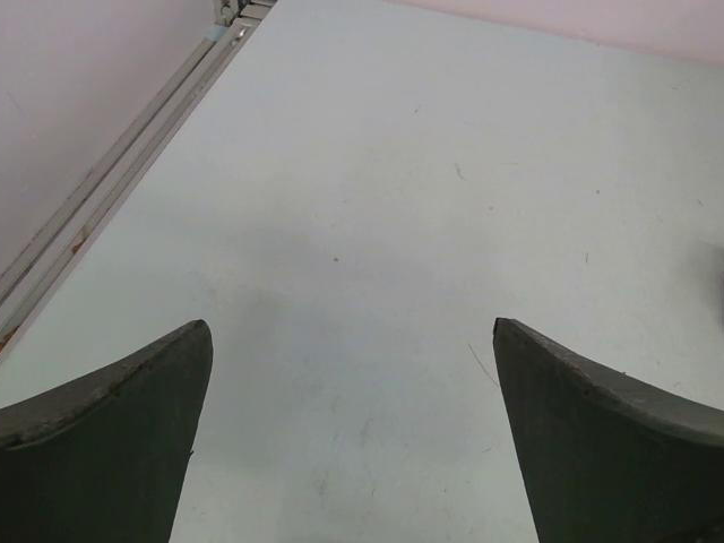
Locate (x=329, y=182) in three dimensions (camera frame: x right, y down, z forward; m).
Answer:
(-0.022, -0.061, 0.335)

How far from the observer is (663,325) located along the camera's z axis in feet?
0.939

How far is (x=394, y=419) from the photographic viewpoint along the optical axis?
0.787 ft

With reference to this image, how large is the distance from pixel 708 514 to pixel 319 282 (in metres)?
0.236

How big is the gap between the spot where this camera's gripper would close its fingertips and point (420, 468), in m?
0.112

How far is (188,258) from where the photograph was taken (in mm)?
288

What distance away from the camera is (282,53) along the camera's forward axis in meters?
0.426

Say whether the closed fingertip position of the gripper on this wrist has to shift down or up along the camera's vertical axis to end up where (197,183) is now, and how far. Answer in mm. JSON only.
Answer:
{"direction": "up", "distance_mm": 77}

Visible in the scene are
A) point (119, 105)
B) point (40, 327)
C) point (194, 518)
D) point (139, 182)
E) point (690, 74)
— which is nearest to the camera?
point (194, 518)

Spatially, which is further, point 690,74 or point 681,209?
point 690,74

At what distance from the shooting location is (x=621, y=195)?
0.351 metres

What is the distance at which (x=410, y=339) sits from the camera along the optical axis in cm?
26.7

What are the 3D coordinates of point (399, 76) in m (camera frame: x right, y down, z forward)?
(0.033, -0.167, 0.417)

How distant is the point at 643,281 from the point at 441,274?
0.422 ft

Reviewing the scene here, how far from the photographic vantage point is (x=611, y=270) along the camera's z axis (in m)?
0.308

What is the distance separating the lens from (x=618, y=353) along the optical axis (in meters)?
0.273

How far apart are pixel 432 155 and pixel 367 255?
108 mm

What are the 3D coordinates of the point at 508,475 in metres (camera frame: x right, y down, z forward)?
(0.069, 0.096, 0.228)

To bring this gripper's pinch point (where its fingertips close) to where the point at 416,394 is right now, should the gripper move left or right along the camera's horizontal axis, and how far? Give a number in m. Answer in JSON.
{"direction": "right", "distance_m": 0.031}

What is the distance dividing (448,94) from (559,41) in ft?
0.513

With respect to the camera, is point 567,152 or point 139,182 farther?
point 567,152

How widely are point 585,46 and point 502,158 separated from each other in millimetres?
205

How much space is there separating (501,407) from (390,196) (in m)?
0.156

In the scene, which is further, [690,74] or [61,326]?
[690,74]

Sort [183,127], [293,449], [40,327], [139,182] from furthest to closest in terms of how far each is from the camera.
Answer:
[183,127] → [139,182] → [40,327] → [293,449]

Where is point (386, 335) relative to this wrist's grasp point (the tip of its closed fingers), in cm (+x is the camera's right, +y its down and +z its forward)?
(1.6, 1.7, 11.9)

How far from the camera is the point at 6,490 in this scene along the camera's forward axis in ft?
0.203
